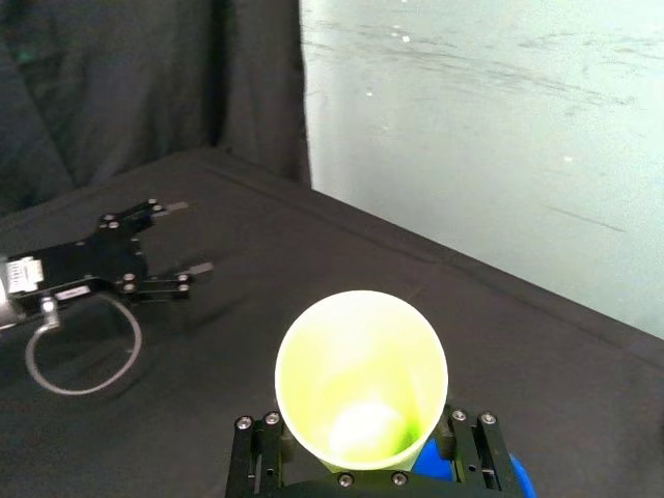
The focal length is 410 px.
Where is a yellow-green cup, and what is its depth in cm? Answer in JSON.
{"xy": [360, 376], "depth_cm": 18.0}
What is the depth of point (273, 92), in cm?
83.0
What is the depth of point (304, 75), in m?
0.820
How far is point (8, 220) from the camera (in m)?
0.643
